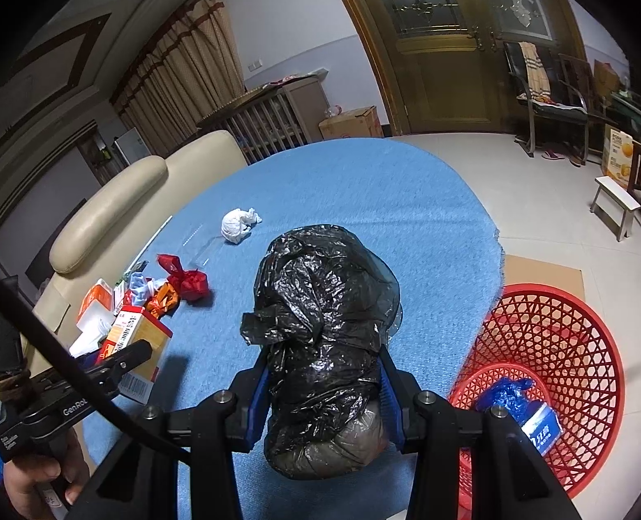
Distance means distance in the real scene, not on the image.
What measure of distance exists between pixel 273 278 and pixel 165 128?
4.315 metres

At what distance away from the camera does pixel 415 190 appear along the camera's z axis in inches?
12.84

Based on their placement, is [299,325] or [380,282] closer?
[299,325]

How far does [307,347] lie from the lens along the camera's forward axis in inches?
3.70

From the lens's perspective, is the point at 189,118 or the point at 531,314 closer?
the point at 531,314

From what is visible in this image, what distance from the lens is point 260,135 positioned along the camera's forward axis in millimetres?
2102

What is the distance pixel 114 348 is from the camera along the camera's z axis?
6.25 inches

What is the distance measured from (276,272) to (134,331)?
0.161 metres

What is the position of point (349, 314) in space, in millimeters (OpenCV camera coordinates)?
(12, 23, 104)

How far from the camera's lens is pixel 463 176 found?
1410 mm

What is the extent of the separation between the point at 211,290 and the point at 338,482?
286 millimetres

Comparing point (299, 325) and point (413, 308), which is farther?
point (413, 308)

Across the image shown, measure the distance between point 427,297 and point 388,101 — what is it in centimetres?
248.8

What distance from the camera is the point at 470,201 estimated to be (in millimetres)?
272

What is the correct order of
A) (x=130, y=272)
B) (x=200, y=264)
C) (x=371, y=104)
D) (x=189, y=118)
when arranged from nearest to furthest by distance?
(x=200, y=264) → (x=130, y=272) → (x=371, y=104) → (x=189, y=118)

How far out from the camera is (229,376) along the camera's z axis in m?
0.212

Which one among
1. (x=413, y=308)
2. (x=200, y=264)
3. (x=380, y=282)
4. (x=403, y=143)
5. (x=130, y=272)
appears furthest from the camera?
(x=130, y=272)

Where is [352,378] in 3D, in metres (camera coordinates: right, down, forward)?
(0.012, 0.045, 0.089)

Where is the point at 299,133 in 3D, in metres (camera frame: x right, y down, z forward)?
(-0.182, -1.098, 1.983)

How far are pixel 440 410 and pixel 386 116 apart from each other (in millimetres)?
2661

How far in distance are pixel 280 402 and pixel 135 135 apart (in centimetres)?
492.3

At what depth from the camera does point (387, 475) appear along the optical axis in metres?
0.113

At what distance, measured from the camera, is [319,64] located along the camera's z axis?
196.9 cm
